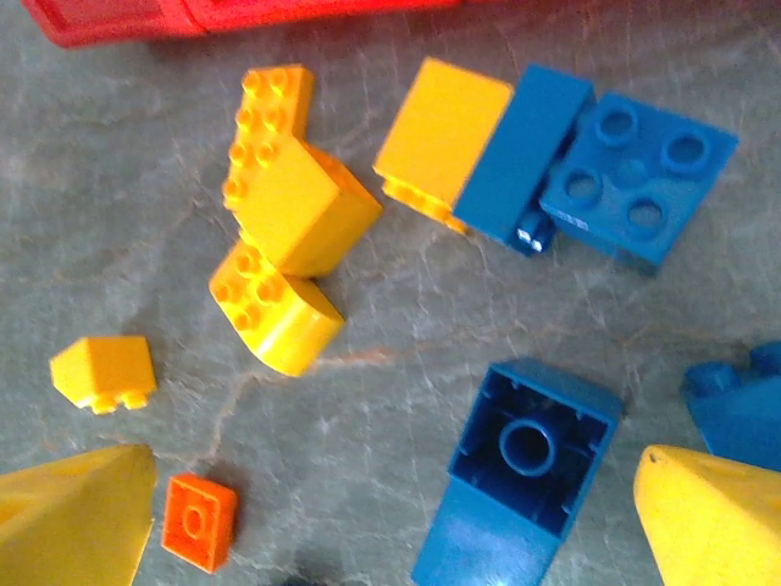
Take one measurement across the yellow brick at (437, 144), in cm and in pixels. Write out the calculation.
Real size ≈ 4.5 cm
Edges: (415, 209), (463, 69)
Apparent size = sqrt((463 - 415)^2 + (209 - 69)^2) = 148 px
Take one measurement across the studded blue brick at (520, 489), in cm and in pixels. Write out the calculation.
Real size ≈ 3.2 cm
Edges: (450, 461), (577, 512)
Apparent size = sqrt((577 - 450)^2 + (512 - 461)^2) = 137 px
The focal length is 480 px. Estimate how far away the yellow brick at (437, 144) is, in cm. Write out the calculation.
Distance from the camera = focal length * real size / apparent size = 480 * 4.5 / 148 = 14.6 cm
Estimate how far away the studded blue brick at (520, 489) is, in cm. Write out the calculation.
Distance from the camera = focal length * real size / apparent size = 480 * 3.2 / 137 = 11.2 cm
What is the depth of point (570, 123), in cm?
12.6
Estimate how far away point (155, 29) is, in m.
0.218
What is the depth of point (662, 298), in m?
0.140
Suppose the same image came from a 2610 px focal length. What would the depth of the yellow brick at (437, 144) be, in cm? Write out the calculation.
Distance from the camera = focal length * real size / apparent size = 2610 * 4.5 / 148 = 79.4 cm
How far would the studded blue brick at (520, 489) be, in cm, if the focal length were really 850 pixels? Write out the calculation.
Distance from the camera = focal length * real size / apparent size = 850 * 3.2 / 137 = 19.9 cm
